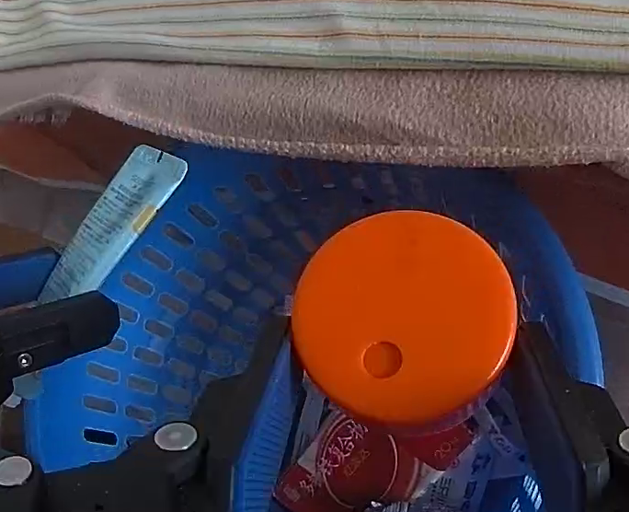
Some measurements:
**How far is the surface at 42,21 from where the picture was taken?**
9.6 inches.

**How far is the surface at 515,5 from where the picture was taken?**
6.0 inches.

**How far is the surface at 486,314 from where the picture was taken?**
4.1 inches.

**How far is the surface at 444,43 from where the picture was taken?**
6.0 inches.

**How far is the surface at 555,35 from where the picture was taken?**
5.6 inches.

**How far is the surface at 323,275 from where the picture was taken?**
4.5 inches.

